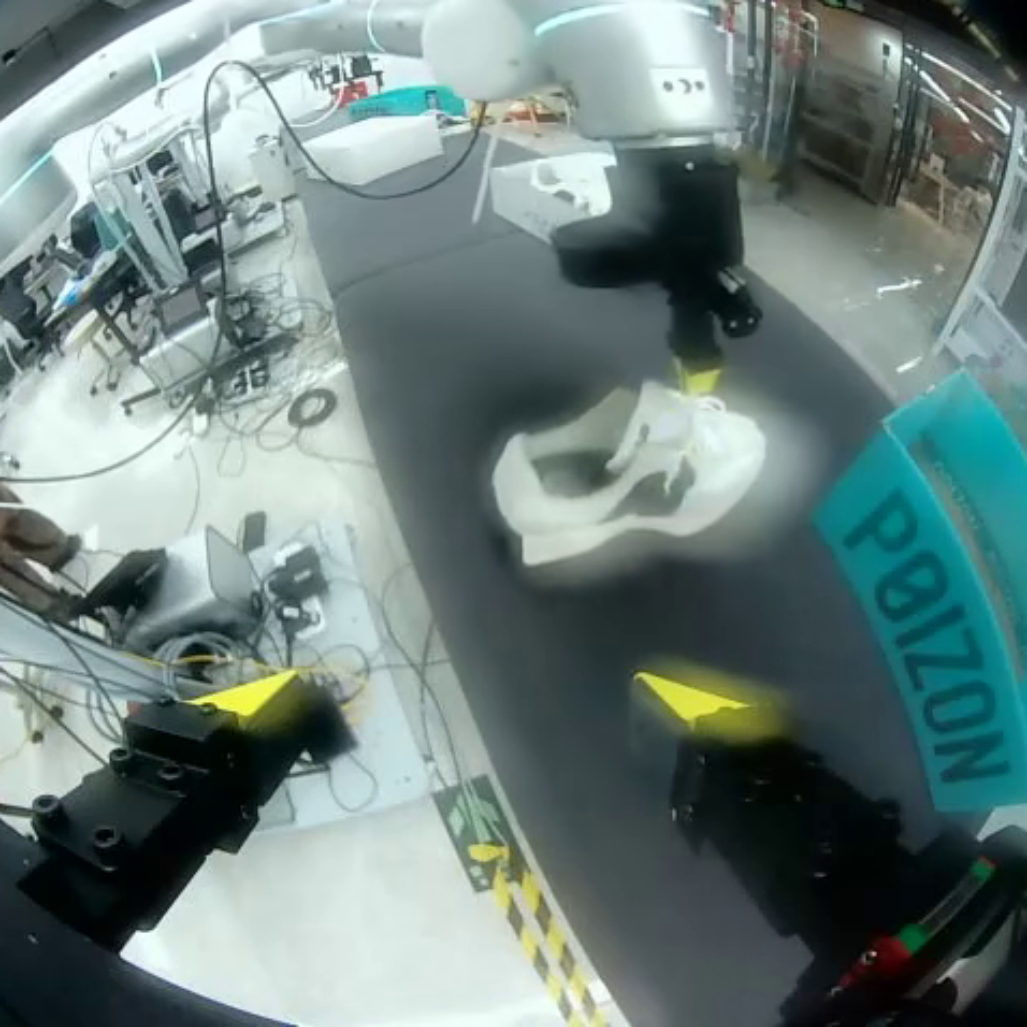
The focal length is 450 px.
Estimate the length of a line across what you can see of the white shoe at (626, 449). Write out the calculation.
Real size ≈ 12.2 cm
Edge pixels: (615, 391), (642, 528)
Size in pixels = √((642 - 615)² + (528 - 391)²) = 140 px
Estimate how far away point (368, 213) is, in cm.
88.1
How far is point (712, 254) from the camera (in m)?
0.203
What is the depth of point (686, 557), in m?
0.396
